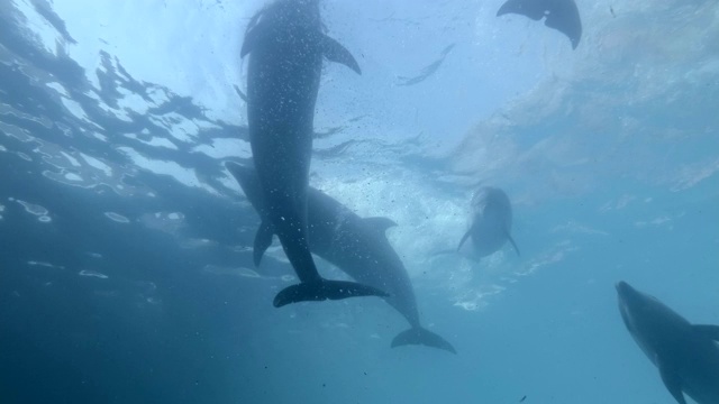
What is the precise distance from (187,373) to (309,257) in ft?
124

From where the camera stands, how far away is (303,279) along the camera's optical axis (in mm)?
4797

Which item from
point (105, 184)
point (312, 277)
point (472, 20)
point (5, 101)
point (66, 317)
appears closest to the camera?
point (312, 277)

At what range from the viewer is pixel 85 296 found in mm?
23891

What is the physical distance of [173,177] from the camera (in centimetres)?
1612

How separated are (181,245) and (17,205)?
6491mm

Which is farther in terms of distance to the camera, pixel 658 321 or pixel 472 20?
pixel 472 20

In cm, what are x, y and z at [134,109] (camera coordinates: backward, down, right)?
(-1305, -279, -679)

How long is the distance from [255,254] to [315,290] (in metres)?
2.65

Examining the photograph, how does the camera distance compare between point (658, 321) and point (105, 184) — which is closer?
point (658, 321)

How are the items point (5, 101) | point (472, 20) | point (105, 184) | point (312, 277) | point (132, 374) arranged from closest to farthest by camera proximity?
point (312, 277), point (472, 20), point (5, 101), point (105, 184), point (132, 374)

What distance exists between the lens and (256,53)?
16.3 feet

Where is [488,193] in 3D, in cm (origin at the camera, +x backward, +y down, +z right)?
(-1212, -24, 360)

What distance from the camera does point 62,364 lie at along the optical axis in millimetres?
31375

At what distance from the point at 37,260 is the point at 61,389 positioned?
68.2 ft

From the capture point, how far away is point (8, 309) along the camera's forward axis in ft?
81.0

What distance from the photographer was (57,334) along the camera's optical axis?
90.8ft

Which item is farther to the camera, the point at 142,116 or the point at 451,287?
the point at 451,287

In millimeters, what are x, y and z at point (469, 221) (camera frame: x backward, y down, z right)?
(-14570, 661, 3683)

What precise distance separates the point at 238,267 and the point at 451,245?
1109 cm

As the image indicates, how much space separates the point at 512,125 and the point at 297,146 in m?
12.5

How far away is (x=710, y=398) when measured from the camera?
6961mm

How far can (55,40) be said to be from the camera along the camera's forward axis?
11016 mm
